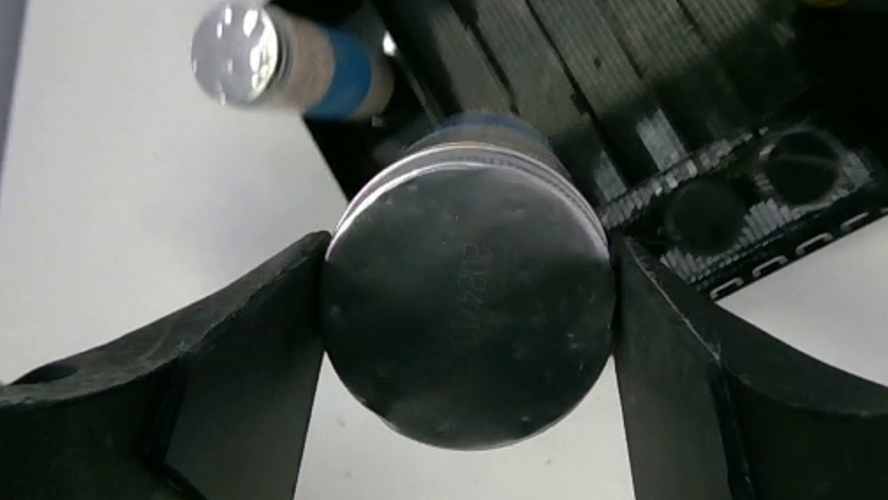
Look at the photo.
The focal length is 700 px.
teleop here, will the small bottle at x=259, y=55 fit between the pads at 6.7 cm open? yep
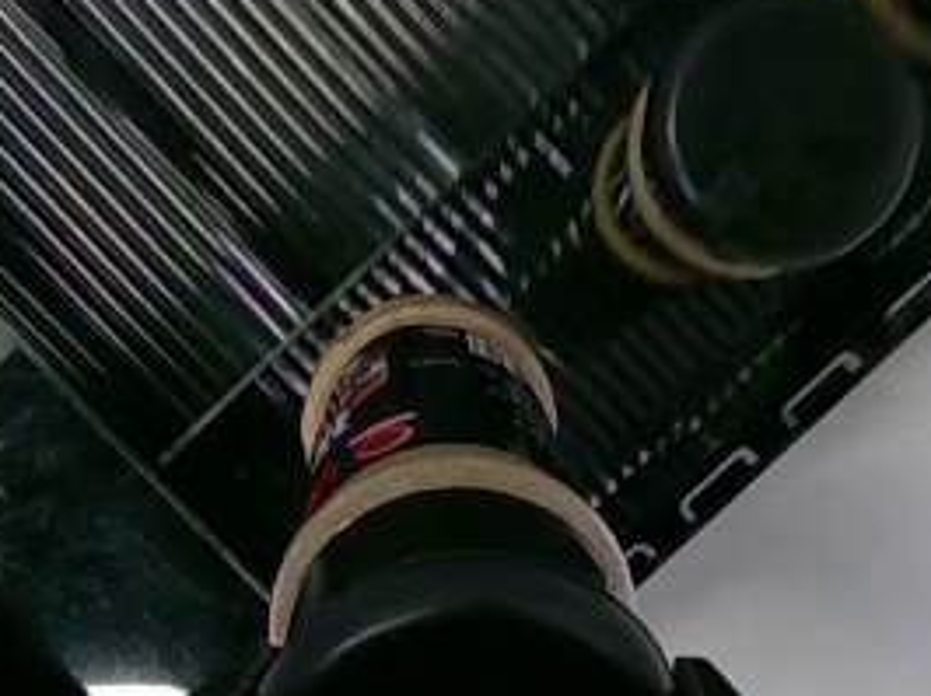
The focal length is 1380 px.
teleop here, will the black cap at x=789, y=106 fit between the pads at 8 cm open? yep
